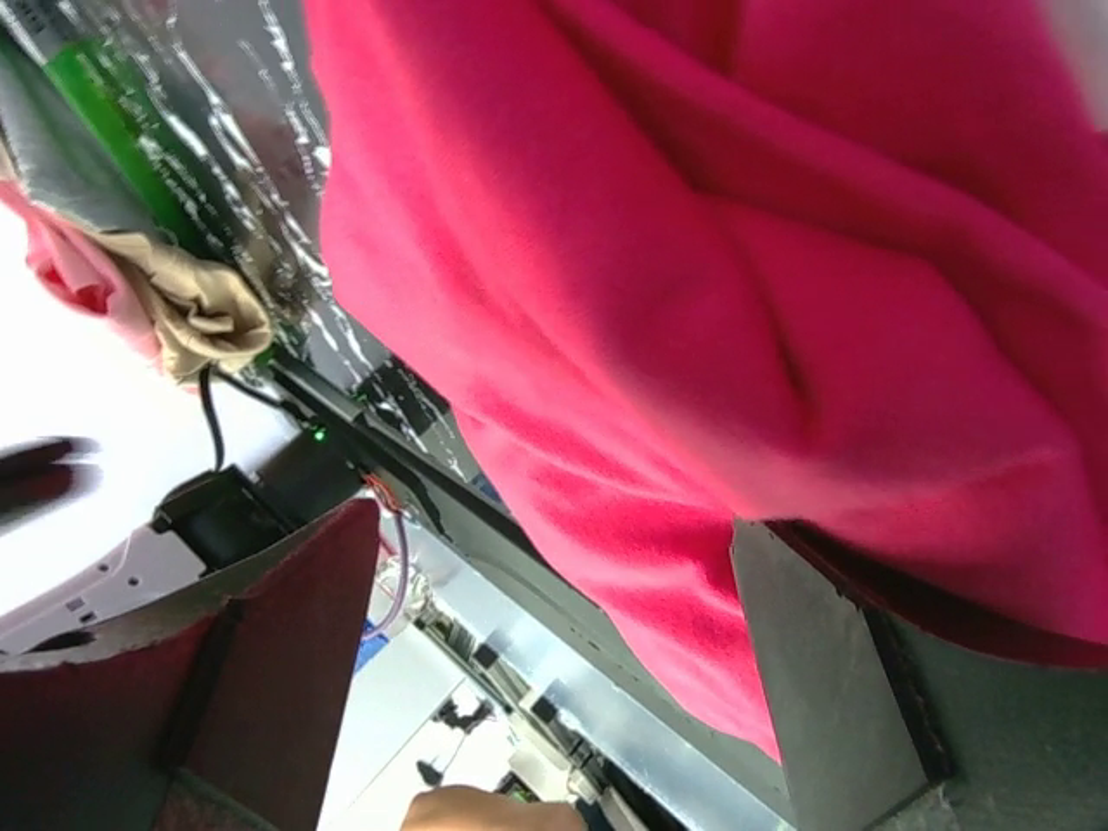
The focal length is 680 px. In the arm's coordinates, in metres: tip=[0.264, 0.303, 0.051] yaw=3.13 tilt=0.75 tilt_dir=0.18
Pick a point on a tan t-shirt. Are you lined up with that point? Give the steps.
Tan t-shirt: at (208, 321)
Spot straight below the gripper: (560, 503)
Gap right in the image ≈ -0.304 m
Gap up in the image ≈ -0.177 m, ignoring height (the point only appears above the landing spot because of the viewpoint)
Image right, in the arm's axes = (cos(yaw), sin(yaw)) = (cos(3.13), sin(3.13)) = (-1.000, 0.012)
Image up, in the arm's axes = (-sin(yaw), cos(yaw)) = (-0.012, -1.000)
Move = gap right × image right + gap up × image up = -0.304 × (-1.000, 0.012) + (-0.177) × (-0.012, -1.000) = (0.306, 0.173) m
New position = tip + move = (0.264, 0.303) + (0.306, 0.173) = (0.570, 0.476) m
Distance to move = √(0.306² + 0.173²) = 0.352 m
Lined up (within 0.02 m)? 0.352 ≥ 0.02, so no
